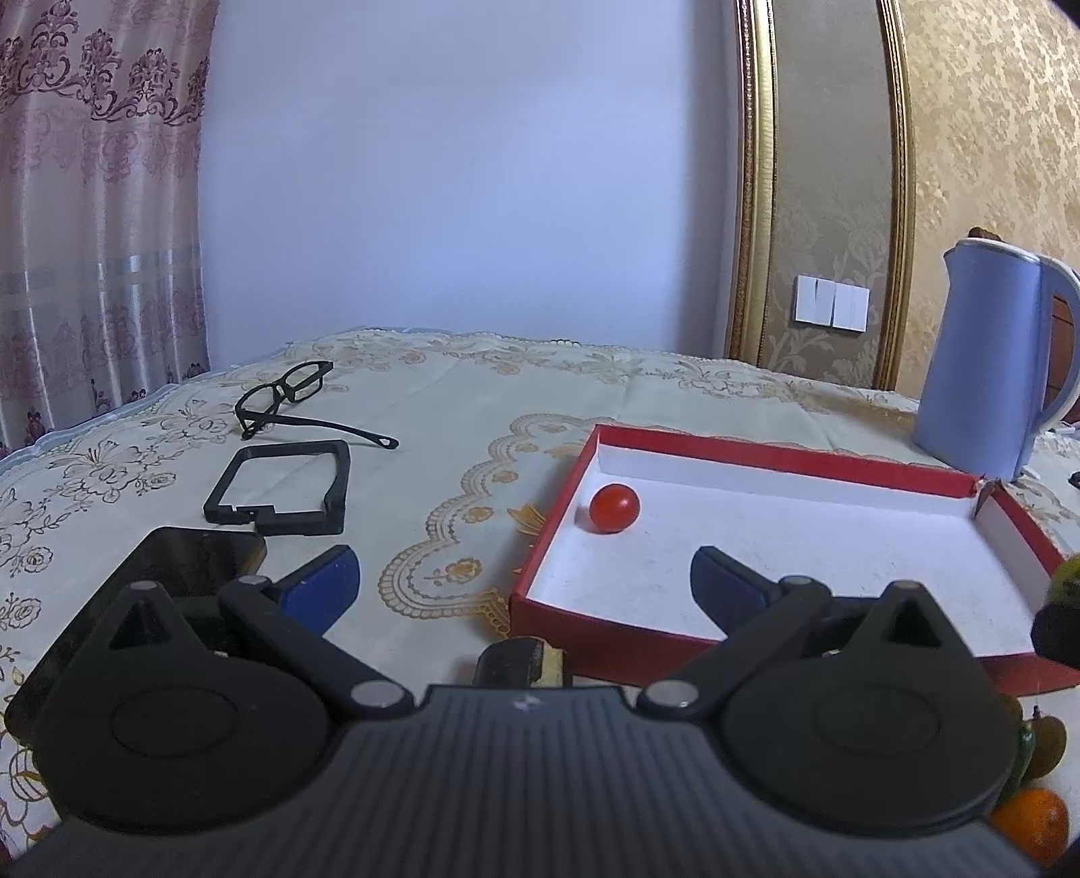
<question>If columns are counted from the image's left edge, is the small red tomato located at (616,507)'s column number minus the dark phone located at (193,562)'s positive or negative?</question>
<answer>Positive</answer>
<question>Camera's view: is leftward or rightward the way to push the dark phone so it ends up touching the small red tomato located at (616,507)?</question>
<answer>Rightward</answer>
